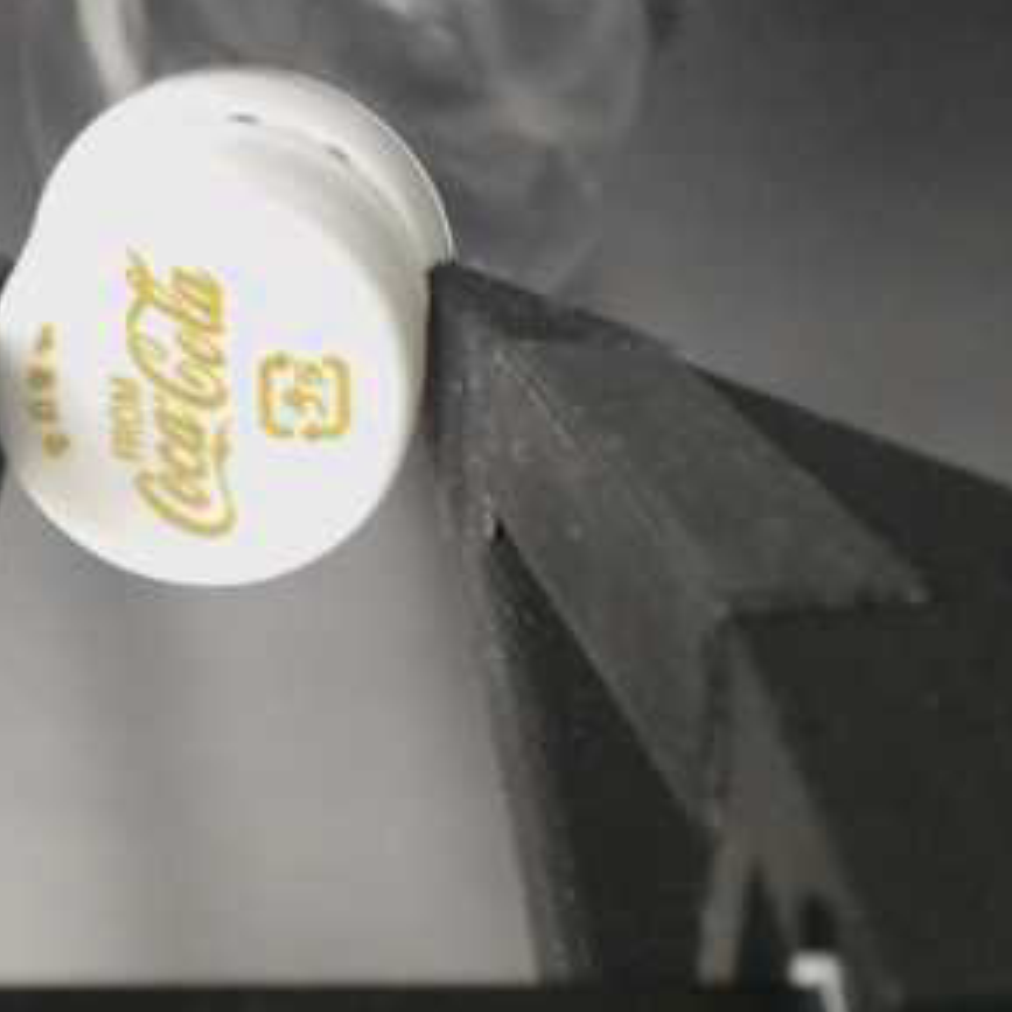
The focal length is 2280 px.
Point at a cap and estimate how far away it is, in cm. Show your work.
Location: (215, 376)
Endpoints: (3, 286), (423, 365)
Size in the image = √((423 − 3)² + (365 − 286)²) = 427 px
True size ≈ 2.9 cm
Distance from the camera = focal length × true size ÷ size in the image = 2280 × 2.9 ÷ 427 = 15.5 cm
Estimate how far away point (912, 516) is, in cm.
9.8
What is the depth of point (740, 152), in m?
0.339
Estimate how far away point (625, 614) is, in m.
0.106
